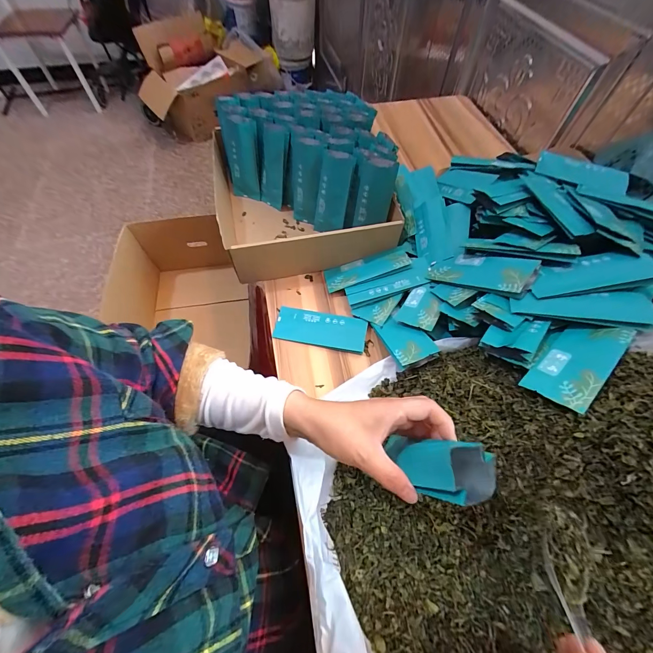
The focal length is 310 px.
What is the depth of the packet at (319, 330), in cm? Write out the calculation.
Edges: (275, 321), (365, 337)
Actual span ≈ 13.6 cm
Span in the image = √((365 − 275)² + (337 − 321)²) = 91 px
Depth = focal length × actual span / span in the image = 310 × 13.6 / 91 = 46.3 cm
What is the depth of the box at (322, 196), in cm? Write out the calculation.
Edges: (304, 90), (304, 274)
Actual span ≈ 31.4 cm
Span in the image = 274 − 90 = 184 px
Depth = focal length × actual span / span in the image = 310 × 31.4 / 184 = 52.9 cm
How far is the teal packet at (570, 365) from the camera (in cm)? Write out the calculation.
Edges: (628, 328), (572, 411)
Actual span ≈ 10.4 cm
Span in the image = √((628 − 572)² + (411 − 328)²) = 100 px
Depth = focal length × actual span / span in the image = 310 × 10.4 / 100 = 32.2 cm
